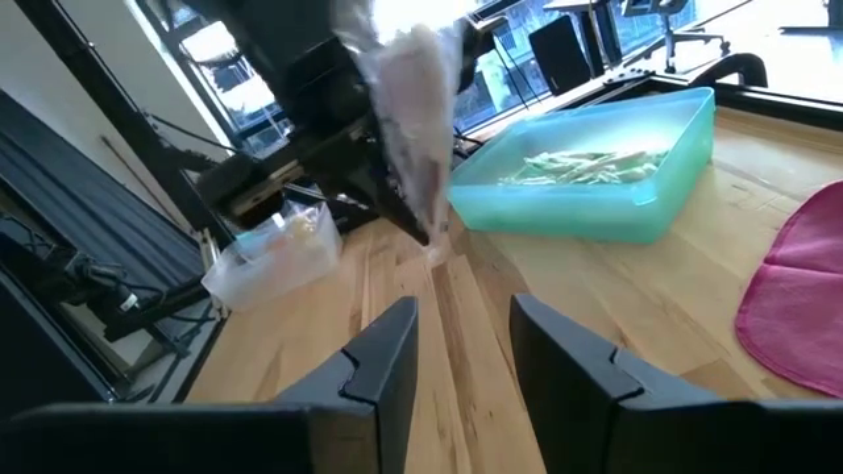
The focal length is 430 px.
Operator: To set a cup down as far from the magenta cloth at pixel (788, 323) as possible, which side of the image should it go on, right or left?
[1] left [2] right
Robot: 1
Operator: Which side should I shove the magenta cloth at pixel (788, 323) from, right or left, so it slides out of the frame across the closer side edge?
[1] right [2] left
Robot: 2
